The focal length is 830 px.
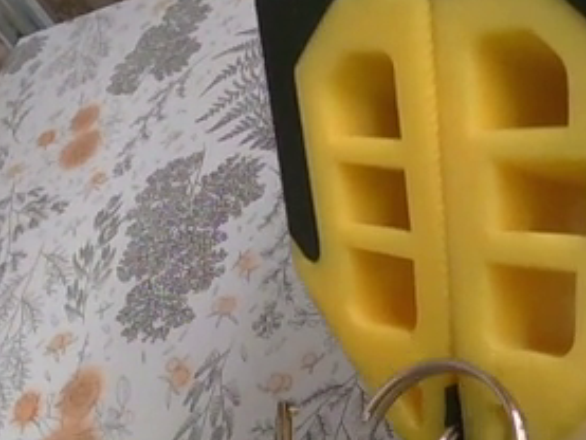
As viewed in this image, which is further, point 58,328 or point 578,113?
point 58,328

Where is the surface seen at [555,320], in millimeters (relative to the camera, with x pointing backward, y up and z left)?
(-93, -11, -29)

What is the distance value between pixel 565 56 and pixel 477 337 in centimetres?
3.2

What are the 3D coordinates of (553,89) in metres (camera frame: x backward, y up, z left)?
(-0.087, 0.014, -0.027)

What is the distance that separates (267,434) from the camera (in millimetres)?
387

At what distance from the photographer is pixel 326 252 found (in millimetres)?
105

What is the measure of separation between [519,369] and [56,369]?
435 mm

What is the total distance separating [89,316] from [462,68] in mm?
449

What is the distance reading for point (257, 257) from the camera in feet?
1.547

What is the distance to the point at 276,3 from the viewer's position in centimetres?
10.1

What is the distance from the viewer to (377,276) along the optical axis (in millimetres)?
105

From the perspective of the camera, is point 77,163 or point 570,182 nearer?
point 570,182

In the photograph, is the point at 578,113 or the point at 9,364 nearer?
the point at 578,113

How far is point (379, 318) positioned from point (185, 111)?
1.714 ft

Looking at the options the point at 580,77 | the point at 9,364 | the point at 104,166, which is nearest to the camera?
the point at 580,77

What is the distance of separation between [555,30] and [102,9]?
2.544 feet

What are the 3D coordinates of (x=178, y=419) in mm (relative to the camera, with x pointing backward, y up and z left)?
(-418, -103, 59)

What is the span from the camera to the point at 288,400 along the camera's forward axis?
1.293ft

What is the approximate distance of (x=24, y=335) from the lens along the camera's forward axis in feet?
1.709

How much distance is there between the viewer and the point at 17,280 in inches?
22.23

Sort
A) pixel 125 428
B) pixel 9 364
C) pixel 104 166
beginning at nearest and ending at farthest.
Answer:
pixel 125 428 → pixel 9 364 → pixel 104 166

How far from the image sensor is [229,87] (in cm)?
60.3

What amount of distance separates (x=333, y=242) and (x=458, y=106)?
0.083ft
